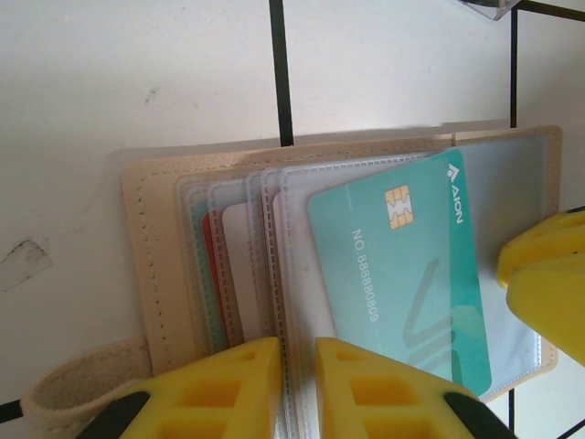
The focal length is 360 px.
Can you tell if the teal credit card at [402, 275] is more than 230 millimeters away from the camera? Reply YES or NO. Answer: NO
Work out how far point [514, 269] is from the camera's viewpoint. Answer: About 11.3 centimeters
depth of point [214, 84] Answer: About 8.7 centimeters
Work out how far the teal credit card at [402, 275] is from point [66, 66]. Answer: About 9.9 centimeters
